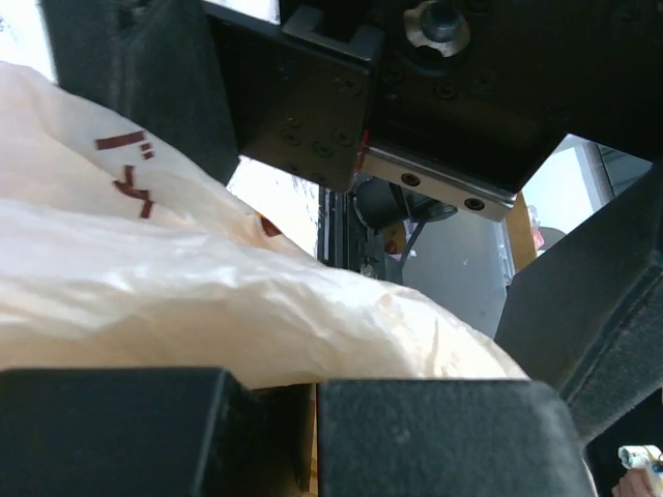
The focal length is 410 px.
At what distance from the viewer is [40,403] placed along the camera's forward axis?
0.031 meters

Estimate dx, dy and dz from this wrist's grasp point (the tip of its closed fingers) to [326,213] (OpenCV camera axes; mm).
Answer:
(-2, -64, 317)

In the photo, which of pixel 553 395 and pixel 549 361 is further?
pixel 549 361

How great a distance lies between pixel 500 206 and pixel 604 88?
4.3 cm

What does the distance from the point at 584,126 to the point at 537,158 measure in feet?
0.079

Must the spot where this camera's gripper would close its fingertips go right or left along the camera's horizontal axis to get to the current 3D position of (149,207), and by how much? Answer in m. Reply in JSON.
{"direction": "left", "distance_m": 0.028}

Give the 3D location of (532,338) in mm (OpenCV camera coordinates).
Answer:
(43, 18, 88)

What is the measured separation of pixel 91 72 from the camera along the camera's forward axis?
0.238ft

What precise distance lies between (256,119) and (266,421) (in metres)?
0.087

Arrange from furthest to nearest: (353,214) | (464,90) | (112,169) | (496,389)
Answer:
1. (353,214)
2. (464,90)
3. (112,169)
4. (496,389)

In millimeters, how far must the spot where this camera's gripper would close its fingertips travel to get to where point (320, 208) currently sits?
319

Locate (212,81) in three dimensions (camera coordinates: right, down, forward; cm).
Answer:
(-3.0, -4.3, 10.0)

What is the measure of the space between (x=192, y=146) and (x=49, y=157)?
34 mm

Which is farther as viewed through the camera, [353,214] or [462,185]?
[353,214]

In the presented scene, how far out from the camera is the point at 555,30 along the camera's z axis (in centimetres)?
6.8

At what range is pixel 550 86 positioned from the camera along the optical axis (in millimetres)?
77

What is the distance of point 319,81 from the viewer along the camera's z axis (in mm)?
94

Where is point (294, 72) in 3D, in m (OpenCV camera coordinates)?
(-0.009, -0.042, 0.094)

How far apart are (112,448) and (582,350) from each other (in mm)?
71

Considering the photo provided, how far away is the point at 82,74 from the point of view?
73 millimetres

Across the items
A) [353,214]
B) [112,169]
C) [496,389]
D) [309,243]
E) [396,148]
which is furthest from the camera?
[353,214]

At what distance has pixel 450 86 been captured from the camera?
3.76 inches

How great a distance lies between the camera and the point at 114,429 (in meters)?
0.030

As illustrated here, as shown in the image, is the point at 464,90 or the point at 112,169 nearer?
the point at 112,169

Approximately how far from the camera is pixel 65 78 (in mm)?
74

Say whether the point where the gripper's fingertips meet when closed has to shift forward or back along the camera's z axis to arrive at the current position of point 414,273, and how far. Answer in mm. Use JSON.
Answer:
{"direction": "forward", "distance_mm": 419}

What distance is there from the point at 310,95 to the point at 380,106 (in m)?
0.021
